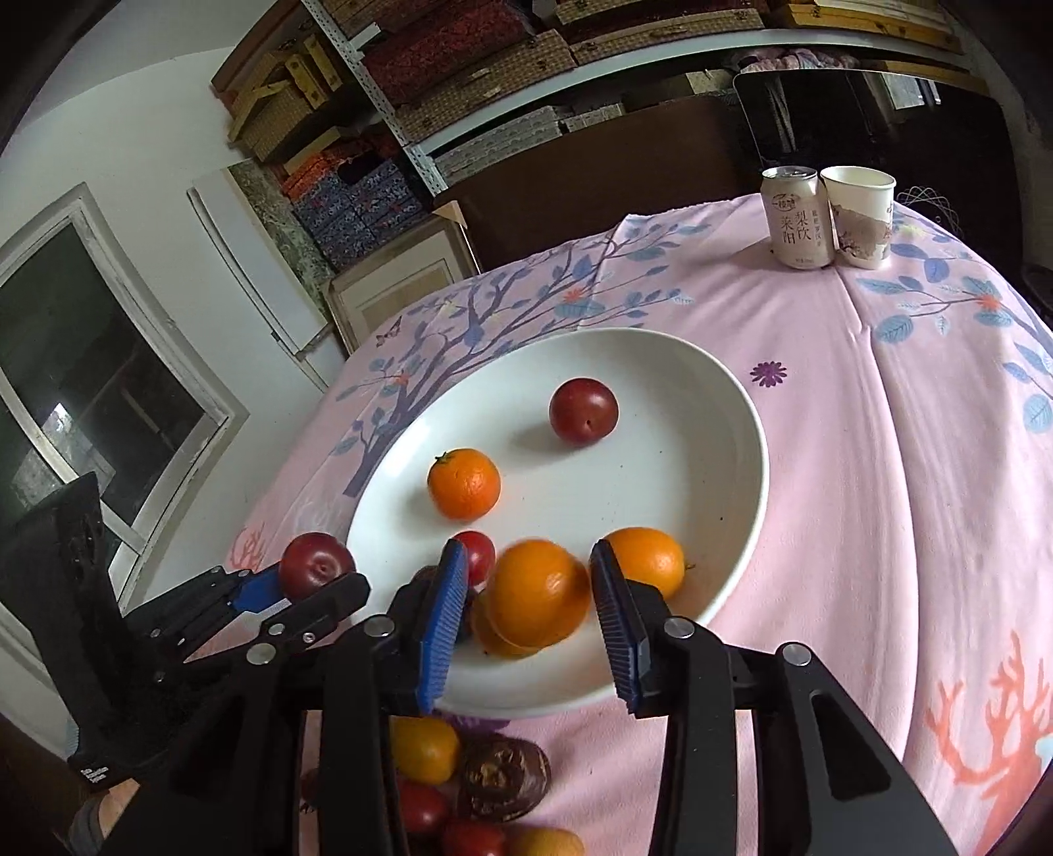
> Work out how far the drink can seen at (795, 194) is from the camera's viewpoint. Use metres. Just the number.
0.234
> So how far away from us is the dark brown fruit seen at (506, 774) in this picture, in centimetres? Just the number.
12.6
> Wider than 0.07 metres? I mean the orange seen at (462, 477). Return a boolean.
false
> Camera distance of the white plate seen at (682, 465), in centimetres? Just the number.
20.9
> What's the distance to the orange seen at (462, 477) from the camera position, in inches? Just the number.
9.1
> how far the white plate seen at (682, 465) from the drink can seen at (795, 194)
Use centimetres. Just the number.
26.3
